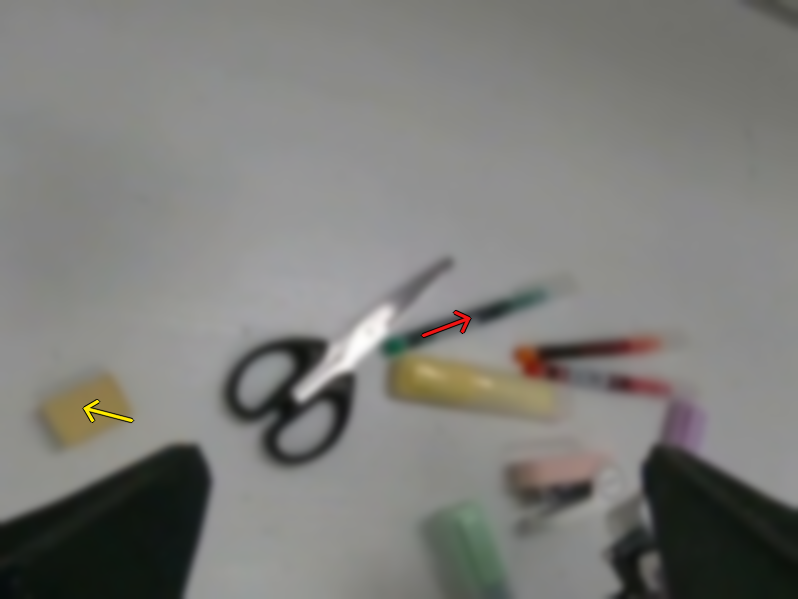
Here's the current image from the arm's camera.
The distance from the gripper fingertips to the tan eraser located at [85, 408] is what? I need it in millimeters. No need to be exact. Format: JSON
{"answer_mm": 241}
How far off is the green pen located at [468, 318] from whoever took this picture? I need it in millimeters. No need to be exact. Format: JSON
{"answer_mm": 434}
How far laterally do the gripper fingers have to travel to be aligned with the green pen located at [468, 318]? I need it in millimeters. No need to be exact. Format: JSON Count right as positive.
{"right_mm": 15}
